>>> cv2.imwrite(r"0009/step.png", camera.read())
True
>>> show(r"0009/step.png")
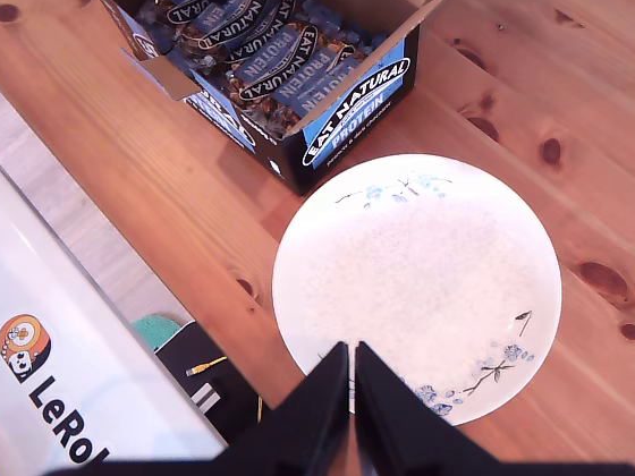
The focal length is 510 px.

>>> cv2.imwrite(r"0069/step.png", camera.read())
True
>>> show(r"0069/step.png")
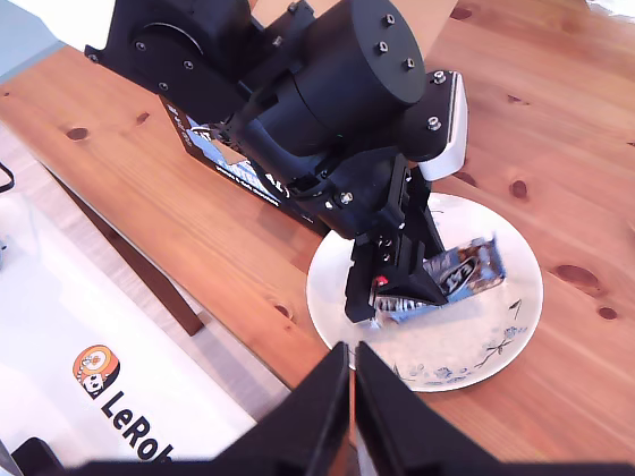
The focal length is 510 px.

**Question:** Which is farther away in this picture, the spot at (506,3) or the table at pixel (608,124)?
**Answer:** The spot at (506,3)

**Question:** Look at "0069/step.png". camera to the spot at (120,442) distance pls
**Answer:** 40.6 cm

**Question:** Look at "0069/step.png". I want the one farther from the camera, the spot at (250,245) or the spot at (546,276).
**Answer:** The spot at (250,245)

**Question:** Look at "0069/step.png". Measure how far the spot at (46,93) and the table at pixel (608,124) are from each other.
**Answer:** 73.0 cm

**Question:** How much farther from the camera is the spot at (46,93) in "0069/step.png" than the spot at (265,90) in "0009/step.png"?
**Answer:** 31.0 cm

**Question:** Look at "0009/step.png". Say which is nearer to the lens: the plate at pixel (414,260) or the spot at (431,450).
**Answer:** The spot at (431,450)

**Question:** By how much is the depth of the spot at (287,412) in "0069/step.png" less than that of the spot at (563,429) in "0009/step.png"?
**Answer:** 24.0 cm

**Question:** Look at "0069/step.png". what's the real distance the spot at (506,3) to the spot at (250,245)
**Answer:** 50.5 cm

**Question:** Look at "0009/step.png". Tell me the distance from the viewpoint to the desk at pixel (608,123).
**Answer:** 41.5 cm

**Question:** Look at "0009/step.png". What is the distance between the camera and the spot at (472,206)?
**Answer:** 38.3 cm

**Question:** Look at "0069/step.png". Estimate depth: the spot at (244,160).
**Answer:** 50.3 cm

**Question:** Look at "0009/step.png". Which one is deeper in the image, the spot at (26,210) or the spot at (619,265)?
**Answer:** The spot at (26,210)

